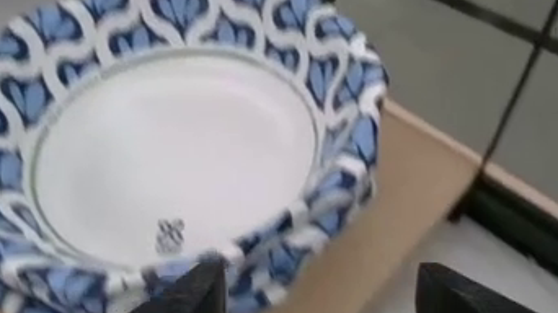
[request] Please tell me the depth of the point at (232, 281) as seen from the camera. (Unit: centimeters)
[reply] It's roughly 16.6 cm from the lens.
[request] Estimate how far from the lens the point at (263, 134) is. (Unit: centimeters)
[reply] Roughly 24.6 cm from the viewpoint.
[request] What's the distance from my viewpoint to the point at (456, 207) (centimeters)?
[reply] That's 29.7 cm.
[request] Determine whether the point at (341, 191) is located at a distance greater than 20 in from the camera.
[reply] No.
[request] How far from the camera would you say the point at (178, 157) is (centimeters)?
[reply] It's 24.4 cm away.
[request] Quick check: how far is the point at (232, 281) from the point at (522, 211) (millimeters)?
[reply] About 193 mm, straight-line.
